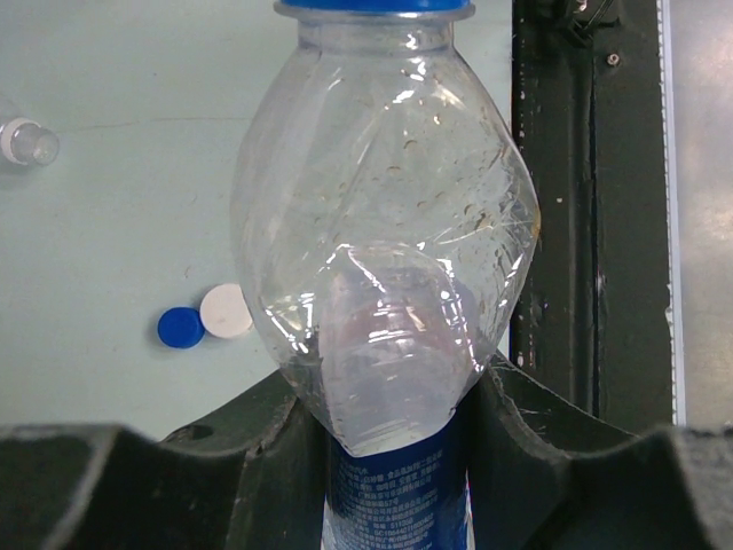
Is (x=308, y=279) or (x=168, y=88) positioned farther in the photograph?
(x=168, y=88)

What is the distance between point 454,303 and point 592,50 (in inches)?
15.58

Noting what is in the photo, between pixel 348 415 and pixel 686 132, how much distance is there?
419mm

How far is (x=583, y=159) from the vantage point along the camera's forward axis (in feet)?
1.243

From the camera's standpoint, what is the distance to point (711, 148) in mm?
377

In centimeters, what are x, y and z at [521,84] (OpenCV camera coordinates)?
(12.7, -15.6, 39.1)

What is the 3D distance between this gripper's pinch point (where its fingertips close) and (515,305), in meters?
0.239

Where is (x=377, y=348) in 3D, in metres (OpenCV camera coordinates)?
(0.002, 0.013, 0.085)

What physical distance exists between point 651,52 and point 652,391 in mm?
278

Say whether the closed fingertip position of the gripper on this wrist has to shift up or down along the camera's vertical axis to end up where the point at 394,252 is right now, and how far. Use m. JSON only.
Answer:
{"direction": "up", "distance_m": 0.022}

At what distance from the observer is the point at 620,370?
353 millimetres

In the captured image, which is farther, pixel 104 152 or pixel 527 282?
pixel 104 152

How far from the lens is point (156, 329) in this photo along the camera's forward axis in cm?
37.1

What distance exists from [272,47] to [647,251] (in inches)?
13.35

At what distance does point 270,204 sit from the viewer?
8.4 centimetres

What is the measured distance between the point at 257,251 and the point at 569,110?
375mm

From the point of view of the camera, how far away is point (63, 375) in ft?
1.207

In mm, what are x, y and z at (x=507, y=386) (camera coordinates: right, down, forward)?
(28, 22, 94)

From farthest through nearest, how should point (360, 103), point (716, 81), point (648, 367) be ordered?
1. point (716, 81)
2. point (648, 367)
3. point (360, 103)

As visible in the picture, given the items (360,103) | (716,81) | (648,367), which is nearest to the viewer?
(360,103)

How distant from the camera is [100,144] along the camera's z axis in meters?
0.393

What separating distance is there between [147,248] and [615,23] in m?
0.417

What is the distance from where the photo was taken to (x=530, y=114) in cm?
38.7

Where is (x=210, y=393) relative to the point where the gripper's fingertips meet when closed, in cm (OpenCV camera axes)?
(-12.2, 6.7, 21.5)

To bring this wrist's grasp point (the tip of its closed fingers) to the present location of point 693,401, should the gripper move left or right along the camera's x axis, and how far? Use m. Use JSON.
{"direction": "right", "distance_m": 0.235}

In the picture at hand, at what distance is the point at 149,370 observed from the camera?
36.7 cm
